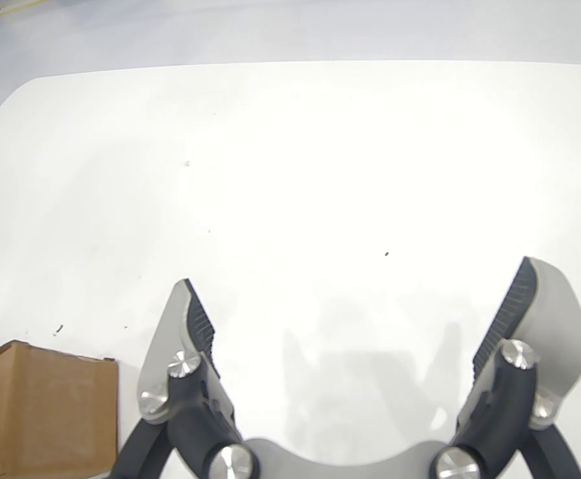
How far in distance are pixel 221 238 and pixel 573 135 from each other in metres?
0.340

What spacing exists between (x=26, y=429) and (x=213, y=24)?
2434 mm

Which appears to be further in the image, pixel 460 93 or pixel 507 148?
pixel 460 93

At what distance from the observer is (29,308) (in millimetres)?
338

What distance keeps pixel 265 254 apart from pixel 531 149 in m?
0.259

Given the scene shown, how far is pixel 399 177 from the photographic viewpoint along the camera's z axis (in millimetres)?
282

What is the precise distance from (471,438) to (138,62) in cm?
255.7

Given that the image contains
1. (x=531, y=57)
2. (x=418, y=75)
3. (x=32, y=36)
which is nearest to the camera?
(x=418, y=75)

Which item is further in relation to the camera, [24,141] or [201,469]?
[24,141]

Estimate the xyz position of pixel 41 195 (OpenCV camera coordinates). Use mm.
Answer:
(-318, -56, 435)

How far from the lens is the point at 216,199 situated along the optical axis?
336 millimetres

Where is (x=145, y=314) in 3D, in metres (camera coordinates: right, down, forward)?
(-0.126, 0.067, 0.288)

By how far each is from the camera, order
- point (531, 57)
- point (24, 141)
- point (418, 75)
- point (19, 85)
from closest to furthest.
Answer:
point (418, 75), point (24, 141), point (531, 57), point (19, 85)

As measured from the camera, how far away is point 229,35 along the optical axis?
1.958 m

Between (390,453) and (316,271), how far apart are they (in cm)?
14.1

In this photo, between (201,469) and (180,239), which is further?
(180,239)

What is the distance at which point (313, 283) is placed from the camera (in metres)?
0.253

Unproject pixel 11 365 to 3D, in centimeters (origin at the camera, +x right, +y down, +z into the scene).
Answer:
(-15.9, 7.1, 18.4)

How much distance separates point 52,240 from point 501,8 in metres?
2.026

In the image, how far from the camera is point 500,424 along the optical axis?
0.059 meters

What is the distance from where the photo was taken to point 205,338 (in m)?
0.104

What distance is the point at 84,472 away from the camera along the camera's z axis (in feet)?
0.663

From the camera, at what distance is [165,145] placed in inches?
16.07
